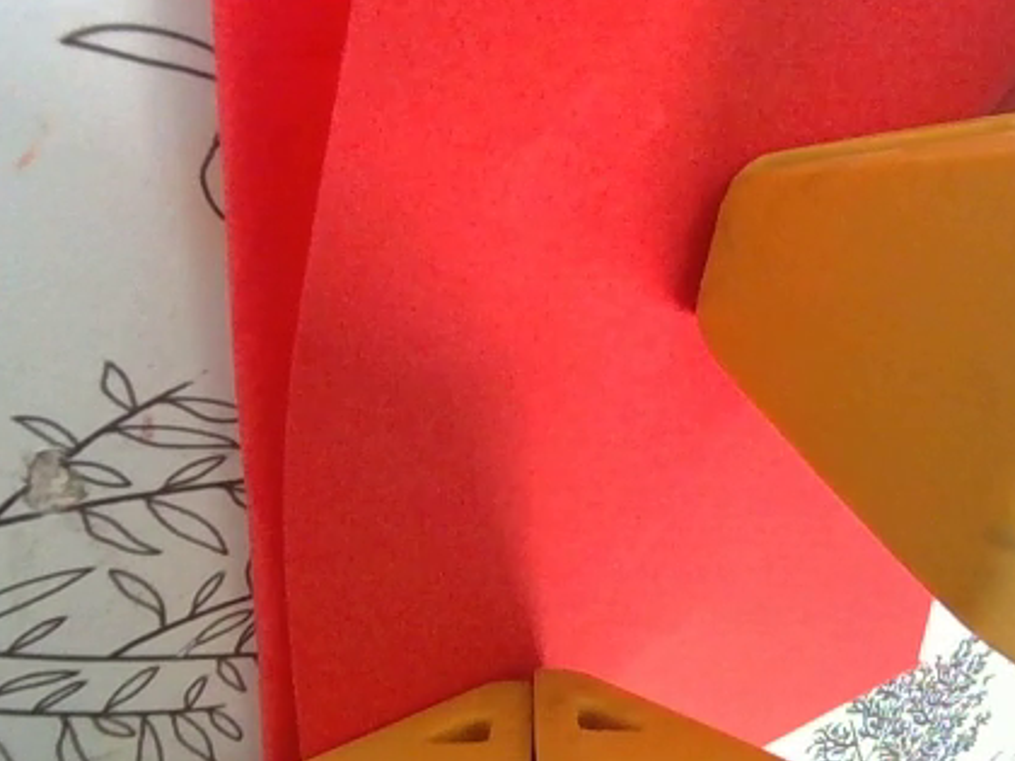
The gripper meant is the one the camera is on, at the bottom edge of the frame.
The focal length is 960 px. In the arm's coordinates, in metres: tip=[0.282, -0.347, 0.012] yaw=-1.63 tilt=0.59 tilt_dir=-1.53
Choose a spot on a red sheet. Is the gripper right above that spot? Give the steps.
Red sheet: at (624, 532)
Going straight down, the gripper lands at: (523, 713)
Error right in the picture ≈ 0.012 m
Error up in the picture ≈ 0.018 m
Picture right, in the arm's axes = (cos(yaw), sin(yaw)) = (cos(-1.63), sin(-1.63)) = (-0.059, -0.998)
Picture up, in the arm's axes = (-sin(yaw), cos(yaw)) = (0.998, -0.059)
Move = error right · picture right + error up · picture up = 0.012 · (-0.059, -0.998) + 0.018 · (0.998, -0.059) = (0.017, -0.013) m
Target = tip + move = (0.282, -0.347) + (0.017, -0.013) = (0.299, -0.360) m
Length of the move = √(0.017² + (-0.013)²) = 0.021 m
Lined up (within 0.02 m)? 0.021 ≥ 0.02, so no
